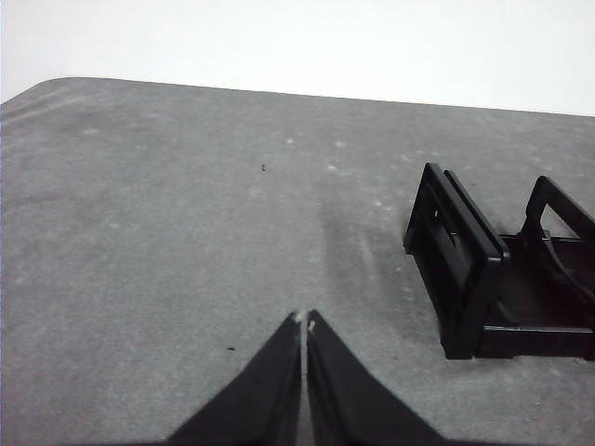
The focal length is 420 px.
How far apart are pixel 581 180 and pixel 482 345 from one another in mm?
357

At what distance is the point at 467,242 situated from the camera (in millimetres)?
248

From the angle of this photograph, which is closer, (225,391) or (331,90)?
(225,391)

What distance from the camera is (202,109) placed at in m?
0.609

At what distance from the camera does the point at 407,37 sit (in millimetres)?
664

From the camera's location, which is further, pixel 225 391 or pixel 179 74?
pixel 179 74

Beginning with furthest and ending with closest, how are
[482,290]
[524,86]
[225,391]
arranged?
[524,86], [482,290], [225,391]

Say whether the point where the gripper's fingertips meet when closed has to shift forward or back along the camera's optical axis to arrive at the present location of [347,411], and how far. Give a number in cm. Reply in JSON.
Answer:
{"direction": "back", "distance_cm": 4.9}

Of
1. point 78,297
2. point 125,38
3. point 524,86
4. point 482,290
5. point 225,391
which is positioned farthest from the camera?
point 524,86

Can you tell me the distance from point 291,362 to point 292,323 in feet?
0.061

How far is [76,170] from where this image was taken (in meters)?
0.428

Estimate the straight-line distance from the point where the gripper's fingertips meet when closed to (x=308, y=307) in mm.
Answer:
172

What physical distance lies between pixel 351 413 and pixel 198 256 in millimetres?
272

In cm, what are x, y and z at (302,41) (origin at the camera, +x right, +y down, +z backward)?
(-0.3, -28.6, -66.4)

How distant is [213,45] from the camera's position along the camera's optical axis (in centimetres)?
66.6

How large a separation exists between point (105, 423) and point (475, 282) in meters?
0.207

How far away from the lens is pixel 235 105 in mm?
637

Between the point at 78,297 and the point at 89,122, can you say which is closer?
the point at 78,297

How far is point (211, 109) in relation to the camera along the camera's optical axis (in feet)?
2.010

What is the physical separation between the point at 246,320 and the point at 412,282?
13.1 centimetres

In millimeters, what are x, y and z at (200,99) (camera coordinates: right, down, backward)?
(-159, -189, -645)

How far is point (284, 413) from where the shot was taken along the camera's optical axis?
0.087 metres

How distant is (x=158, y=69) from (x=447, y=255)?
587 mm

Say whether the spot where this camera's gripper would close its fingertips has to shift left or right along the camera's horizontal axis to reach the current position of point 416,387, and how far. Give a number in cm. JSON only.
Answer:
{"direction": "right", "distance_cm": 6.4}

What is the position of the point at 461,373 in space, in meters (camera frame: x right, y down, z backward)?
(0.095, 0.091, -0.256)

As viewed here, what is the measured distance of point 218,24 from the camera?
0.649m

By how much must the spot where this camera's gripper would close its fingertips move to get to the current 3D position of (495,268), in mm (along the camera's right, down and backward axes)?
(101, -6, -102)
